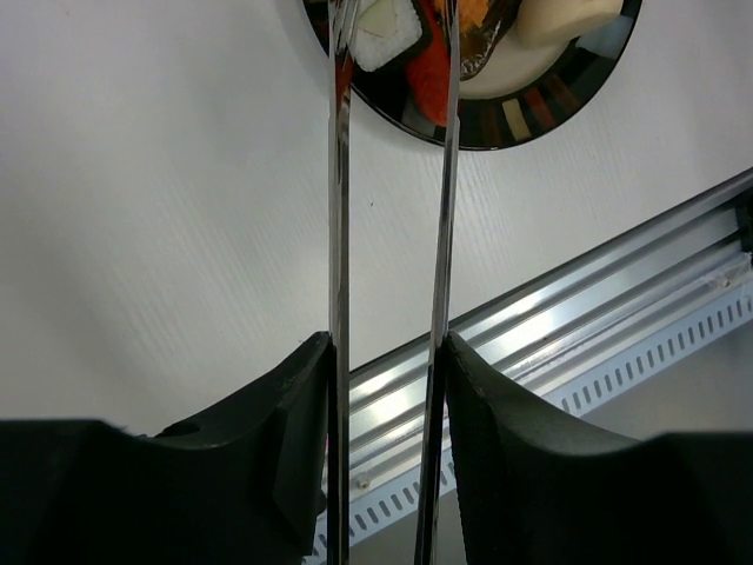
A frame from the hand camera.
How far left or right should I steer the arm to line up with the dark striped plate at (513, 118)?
Right by 0.083 meters.
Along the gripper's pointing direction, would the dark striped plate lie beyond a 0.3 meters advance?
No.
